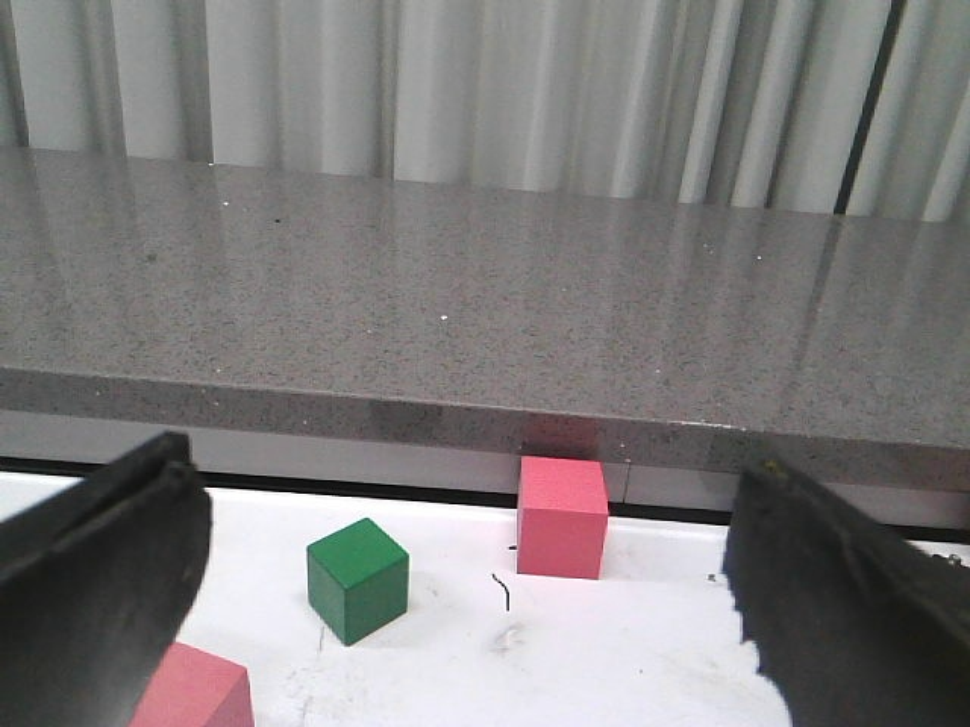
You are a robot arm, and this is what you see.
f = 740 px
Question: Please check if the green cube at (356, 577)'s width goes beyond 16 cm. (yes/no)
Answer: No

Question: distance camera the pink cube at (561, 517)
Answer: 50.8 cm

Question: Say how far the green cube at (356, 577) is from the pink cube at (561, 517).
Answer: 14.3 cm

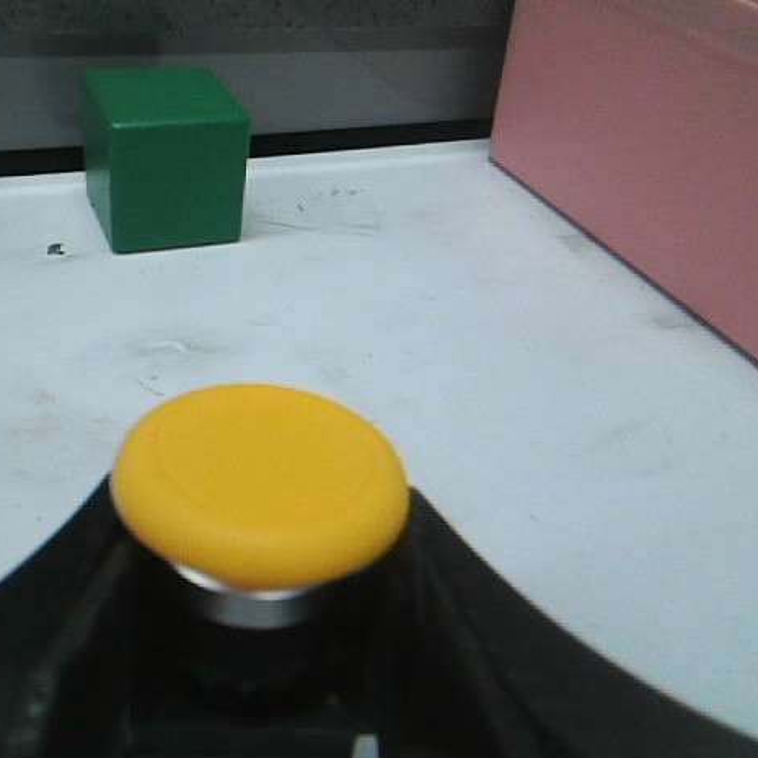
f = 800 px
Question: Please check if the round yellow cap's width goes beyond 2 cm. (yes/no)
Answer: Yes

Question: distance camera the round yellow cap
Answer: 10.2 cm

